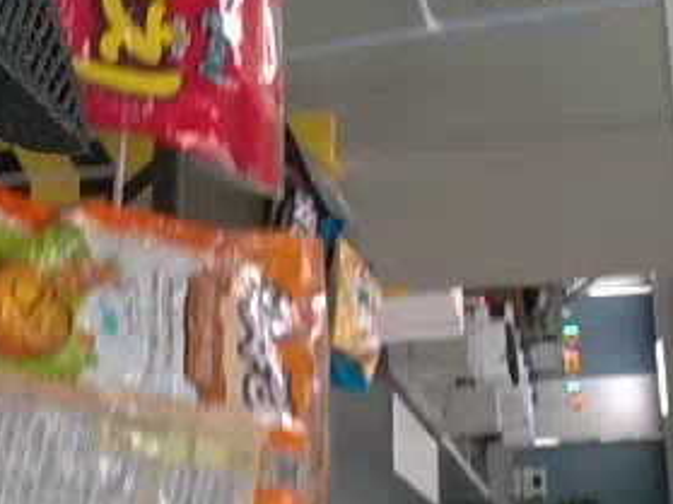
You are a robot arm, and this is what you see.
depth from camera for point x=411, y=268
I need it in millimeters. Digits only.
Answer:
2334
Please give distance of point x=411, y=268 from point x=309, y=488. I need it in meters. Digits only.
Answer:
1.977
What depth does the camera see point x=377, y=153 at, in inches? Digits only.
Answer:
71.9
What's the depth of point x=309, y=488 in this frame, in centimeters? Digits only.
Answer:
36.8
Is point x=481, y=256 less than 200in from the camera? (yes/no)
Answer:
Yes.
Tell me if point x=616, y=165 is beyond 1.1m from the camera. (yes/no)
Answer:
Yes.
